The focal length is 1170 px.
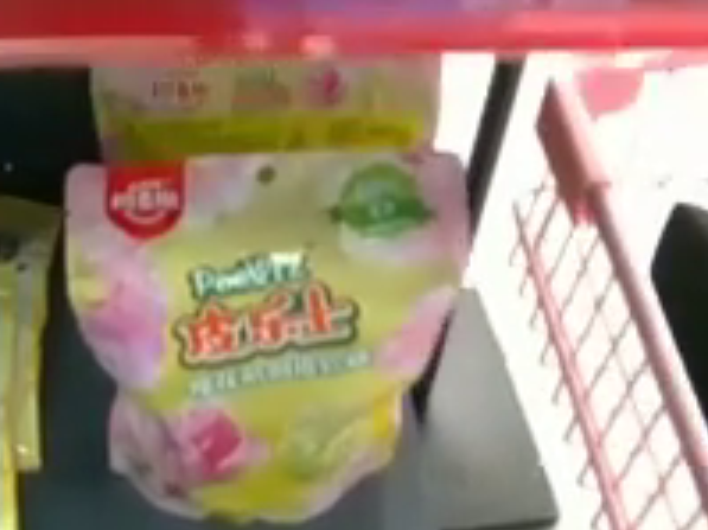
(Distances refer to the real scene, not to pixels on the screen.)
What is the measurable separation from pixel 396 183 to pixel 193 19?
0.898 feet

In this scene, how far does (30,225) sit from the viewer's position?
67.9 cm

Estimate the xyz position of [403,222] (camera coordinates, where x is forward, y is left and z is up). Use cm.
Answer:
(51.0, -1.8, 1.8)

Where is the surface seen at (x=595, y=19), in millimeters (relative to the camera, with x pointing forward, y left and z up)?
(260, -48, 51)

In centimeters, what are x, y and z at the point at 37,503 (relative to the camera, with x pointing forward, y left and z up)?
(58.1, 16.2, -12.3)

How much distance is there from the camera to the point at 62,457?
60.2 centimetres

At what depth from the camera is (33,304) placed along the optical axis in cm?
63.8

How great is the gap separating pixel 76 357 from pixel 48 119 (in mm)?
141

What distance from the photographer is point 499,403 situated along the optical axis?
4.096 ft

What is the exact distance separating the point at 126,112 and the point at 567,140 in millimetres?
202

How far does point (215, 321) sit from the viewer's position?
1.671 feet

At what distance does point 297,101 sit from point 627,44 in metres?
0.32

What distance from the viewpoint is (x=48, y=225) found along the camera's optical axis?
68.2 centimetres

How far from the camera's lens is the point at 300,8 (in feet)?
0.81

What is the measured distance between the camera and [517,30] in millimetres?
258

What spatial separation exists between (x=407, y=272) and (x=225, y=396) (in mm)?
99

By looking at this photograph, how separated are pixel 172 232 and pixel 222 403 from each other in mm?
88

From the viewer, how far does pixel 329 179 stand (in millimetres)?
507
